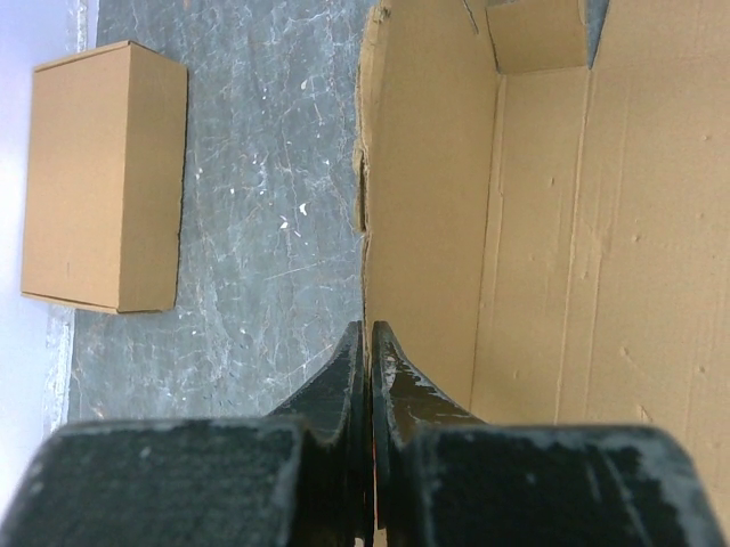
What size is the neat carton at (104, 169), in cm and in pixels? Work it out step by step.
True size ~ 25.8 cm
Edges: (97, 308), (112, 44)
Size in pixels = sqrt((112 - 97)**2 + (308 - 44)**2) = 264 px
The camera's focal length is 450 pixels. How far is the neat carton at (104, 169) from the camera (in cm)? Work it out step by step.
Distance = focal length * true size / size in pixels = 450 * 25.8 / 264 = 44.0 cm
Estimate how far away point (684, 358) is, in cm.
25.8
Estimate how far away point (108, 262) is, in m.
0.43
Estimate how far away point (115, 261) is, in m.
0.42
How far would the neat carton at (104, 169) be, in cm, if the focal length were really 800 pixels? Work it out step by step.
Distance = focal length * true size / size in pixels = 800 * 25.8 / 264 = 78.2 cm
